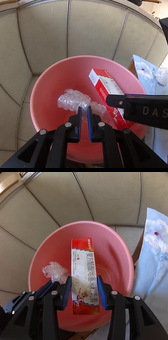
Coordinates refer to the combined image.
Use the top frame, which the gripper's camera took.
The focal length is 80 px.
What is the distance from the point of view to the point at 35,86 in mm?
127

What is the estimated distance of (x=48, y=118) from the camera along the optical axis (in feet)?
0.428

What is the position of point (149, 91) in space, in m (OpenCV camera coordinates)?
(0.165, 0.016, 0.157)

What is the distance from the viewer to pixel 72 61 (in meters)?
0.198

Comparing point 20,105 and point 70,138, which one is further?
point 20,105

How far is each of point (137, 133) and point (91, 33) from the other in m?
0.605

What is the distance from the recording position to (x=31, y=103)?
10.6cm

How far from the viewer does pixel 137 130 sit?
10.3 cm

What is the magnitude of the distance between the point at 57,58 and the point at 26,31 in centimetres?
36.3

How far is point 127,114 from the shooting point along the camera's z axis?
79mm

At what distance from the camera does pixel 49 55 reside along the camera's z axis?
1.999 ft

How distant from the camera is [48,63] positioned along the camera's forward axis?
672 millimetres

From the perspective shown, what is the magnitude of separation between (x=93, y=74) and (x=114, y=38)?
20.87 inches

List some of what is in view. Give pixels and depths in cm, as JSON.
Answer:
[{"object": "tiled floor", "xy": [24, 121], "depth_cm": 46.5}, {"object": "box", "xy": [102, 83], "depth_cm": 15.7}, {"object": "pink bin", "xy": [42, 99], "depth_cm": 14.0}]

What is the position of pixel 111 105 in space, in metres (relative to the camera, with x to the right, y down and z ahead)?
(0.045, 0.034, 0.124)

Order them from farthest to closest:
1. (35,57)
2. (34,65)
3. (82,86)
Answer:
(34,65), (35,57), (82,86)

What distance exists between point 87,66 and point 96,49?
46.5cm

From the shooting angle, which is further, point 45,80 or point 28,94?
point 28,94
